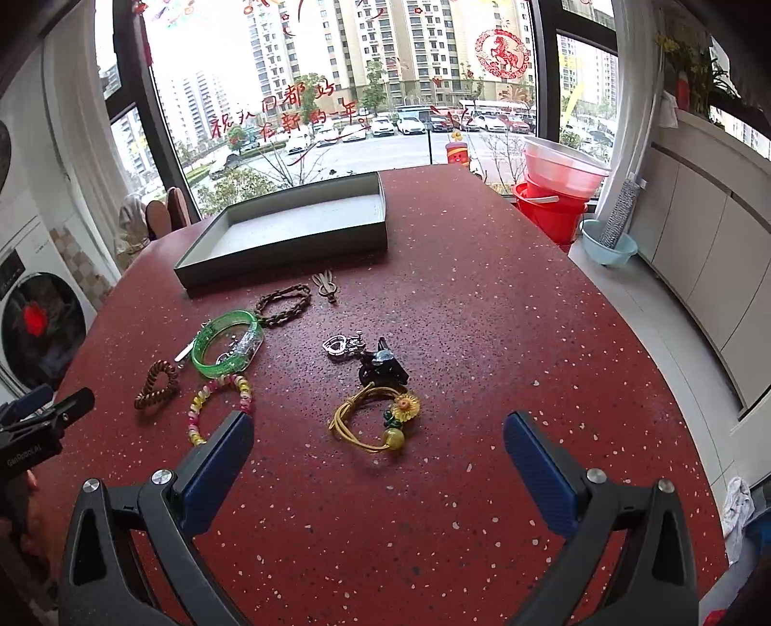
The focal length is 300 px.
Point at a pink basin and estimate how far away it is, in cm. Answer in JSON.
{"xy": [564, 168], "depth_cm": 76.5}
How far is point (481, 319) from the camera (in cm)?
24.2
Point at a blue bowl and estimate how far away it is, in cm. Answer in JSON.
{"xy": [607, 243], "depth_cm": 106.6}
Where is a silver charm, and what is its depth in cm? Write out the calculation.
Pixel: (340, 347)
Endpoints: (323, 352), (363, 340)
Apparent span = √((363 - 323)² + (352 - 340)²) = 42 px
True span ≈ 3.3 cm
Depth = focal length × true span / apparent span = 300 × 3.3 / 42 = 23.6 cm
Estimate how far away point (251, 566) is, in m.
0.13
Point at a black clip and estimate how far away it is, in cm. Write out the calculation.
Pixel: (381, 369)
Endpoints: (360, 383), (396, 359)
Apparent span = √((396 - 360)² + (383 - 359)²) = 43 px
True span ≈ 3.2 cm
Depth = focal length × true span / apparent span = 300 × 3.2 / 43 = 22.3 cm
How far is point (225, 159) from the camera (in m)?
1.05
